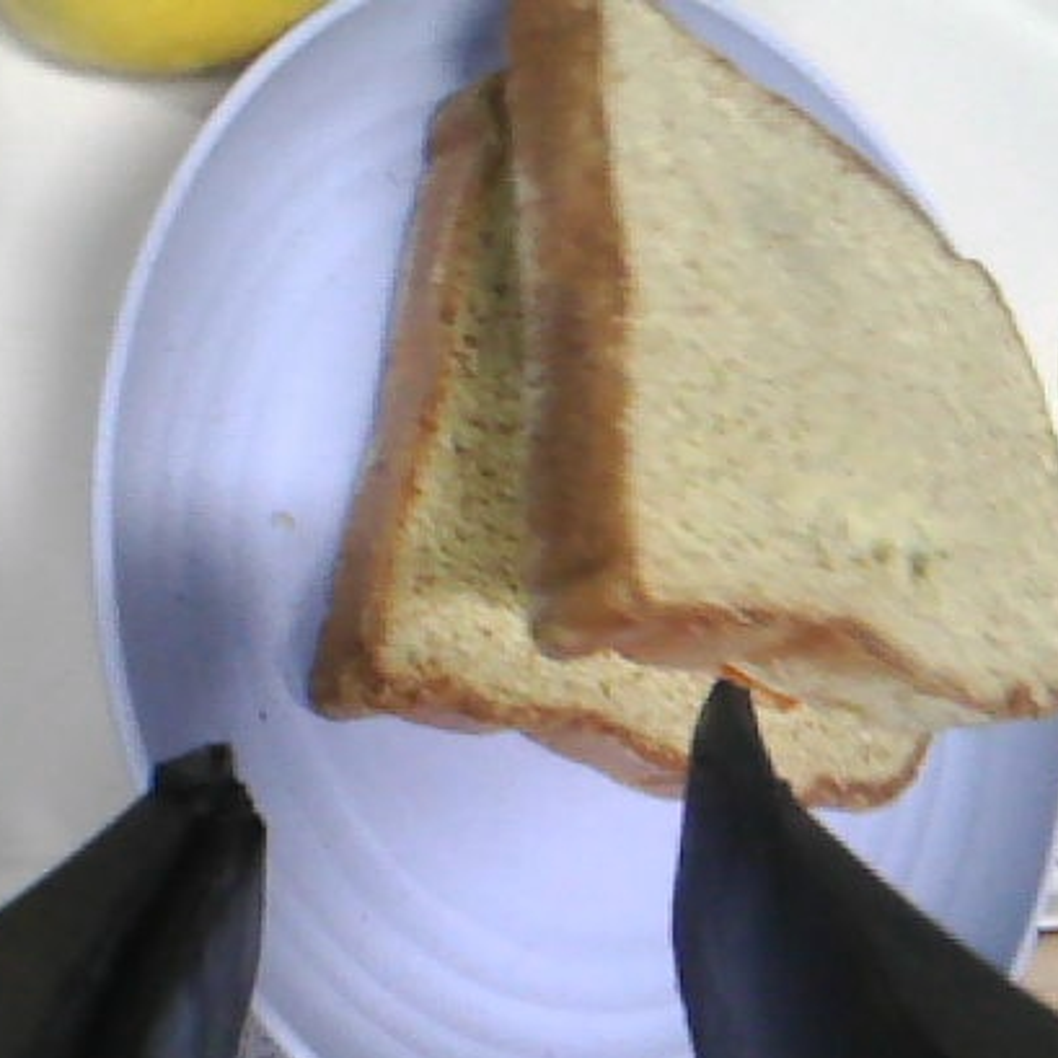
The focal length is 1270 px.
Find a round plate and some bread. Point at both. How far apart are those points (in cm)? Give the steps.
Round plate: pixel (466, 981), depth ≈ 21.9 cm
Bread: pixel (795, 477), depth ≈ 19.9 cm
Gap in the image plane ≈ 10.0 cm
Depth gap = 21.9 − 19.9 = 2.0 cm
Distance = √(gap in the image plane² + depth gap²) = √(10.0² + 2.0²) = 10.2 cm
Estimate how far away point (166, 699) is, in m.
0.183
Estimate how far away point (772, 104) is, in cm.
22.5
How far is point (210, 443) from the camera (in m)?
0.218
